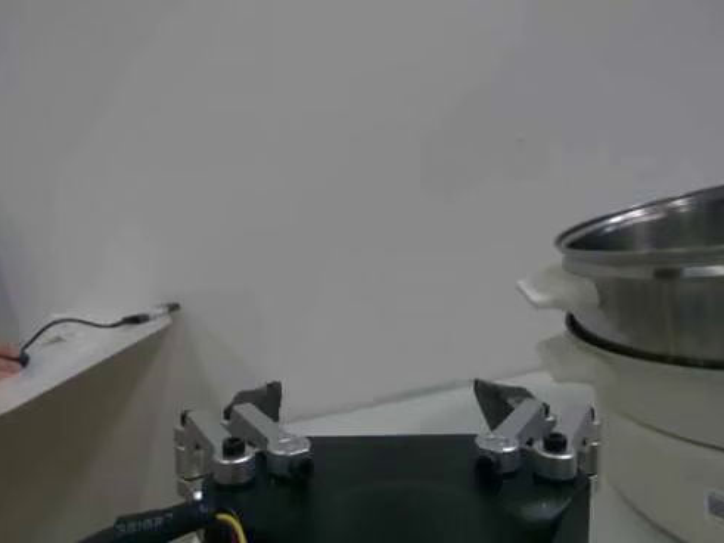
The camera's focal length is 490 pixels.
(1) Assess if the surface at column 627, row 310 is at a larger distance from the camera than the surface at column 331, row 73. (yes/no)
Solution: no
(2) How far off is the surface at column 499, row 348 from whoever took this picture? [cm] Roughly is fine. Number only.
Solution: 72
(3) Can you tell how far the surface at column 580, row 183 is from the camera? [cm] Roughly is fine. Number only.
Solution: 67
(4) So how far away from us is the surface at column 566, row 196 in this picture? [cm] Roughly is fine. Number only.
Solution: 67
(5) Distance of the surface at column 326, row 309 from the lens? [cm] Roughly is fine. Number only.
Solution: 73
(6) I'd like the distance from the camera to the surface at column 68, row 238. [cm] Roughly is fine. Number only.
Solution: 75
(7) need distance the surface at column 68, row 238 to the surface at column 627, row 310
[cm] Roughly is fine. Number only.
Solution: 77
